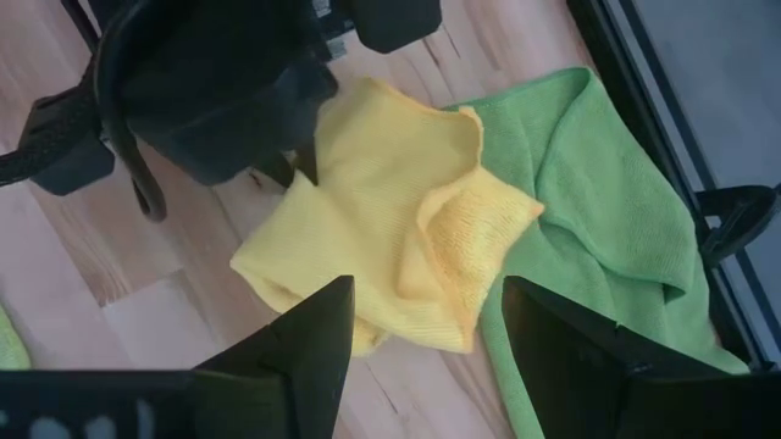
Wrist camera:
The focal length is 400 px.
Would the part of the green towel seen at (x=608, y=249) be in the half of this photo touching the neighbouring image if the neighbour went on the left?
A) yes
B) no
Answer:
B
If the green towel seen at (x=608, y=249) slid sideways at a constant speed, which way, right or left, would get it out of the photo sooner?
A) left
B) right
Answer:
B
